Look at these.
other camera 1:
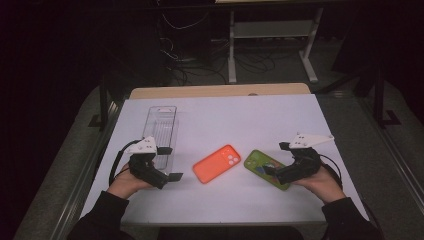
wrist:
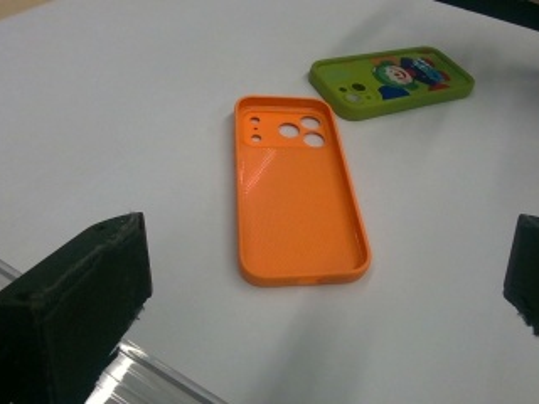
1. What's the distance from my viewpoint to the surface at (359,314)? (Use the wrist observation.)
0.194 m.
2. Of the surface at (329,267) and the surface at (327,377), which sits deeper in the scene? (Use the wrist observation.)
The surface at (329,267).
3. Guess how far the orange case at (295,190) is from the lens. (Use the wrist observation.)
0.242 m.
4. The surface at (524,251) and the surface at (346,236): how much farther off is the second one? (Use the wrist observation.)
0.149 m.
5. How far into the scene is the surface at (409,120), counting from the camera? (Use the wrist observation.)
0.308 m.
